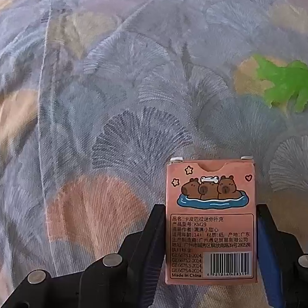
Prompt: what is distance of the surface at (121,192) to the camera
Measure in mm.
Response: About 132mm

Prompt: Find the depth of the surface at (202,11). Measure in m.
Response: About 0.182m

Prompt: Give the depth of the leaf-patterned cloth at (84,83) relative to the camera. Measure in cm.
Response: About 15.5cm

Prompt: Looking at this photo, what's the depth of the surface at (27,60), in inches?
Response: About 6.4in

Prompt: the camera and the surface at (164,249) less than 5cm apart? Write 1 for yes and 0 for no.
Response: 0

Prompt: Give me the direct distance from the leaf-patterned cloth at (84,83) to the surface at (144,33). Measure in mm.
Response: About 57mm

